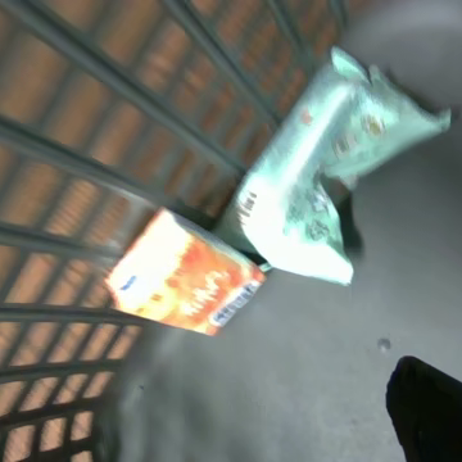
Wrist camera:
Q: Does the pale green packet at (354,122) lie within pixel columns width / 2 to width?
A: Yes
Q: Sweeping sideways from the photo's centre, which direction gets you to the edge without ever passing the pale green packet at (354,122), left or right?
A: Left
